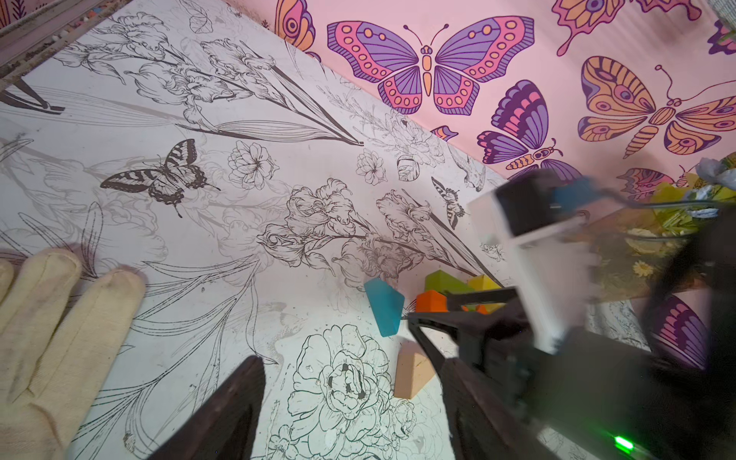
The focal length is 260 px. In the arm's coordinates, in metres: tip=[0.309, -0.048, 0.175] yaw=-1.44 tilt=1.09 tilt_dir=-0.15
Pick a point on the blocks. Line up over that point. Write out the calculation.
Blocks: at (432, 301)
Going straight down, the gripper lands at: (266, 385)
Error right in the picture: about 0.173 m
Error up in the picture: about 0.081 m
Picture right, in the arm's axes = (cos(yaw), sin(yaw)) = (cos(-1.44), sin(-1.44)) = (0.130, -0.991)
Picture up, in the arm's axes = (-sin(yaw), cos(yaw)) = (0.991, 0.130)
Move = error right * picture right + error up * picture up = 0.173 * (0.130, -0.991) + 0.081 * (0.991, 0.130) = (0.103, -0.161) m
New position = tip + move = (0.309, -0.048) + (0.103, -0.161) = (0.412, -0.209) m
Length of the move = sqrt(0.103^2 + (-0.161)^2) = 0.191 m
Lined up before moving (within 0.02 m)? 0.191 >= 0.02, so no
